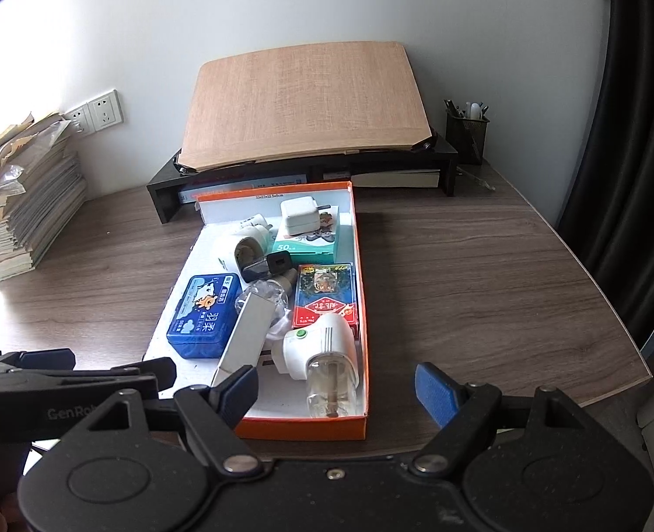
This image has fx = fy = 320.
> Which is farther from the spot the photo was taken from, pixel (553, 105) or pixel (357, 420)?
Pixel (553, 105).
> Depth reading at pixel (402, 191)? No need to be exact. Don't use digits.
Fifty centimetres.
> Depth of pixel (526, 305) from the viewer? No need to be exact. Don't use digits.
Thirty centimetres.
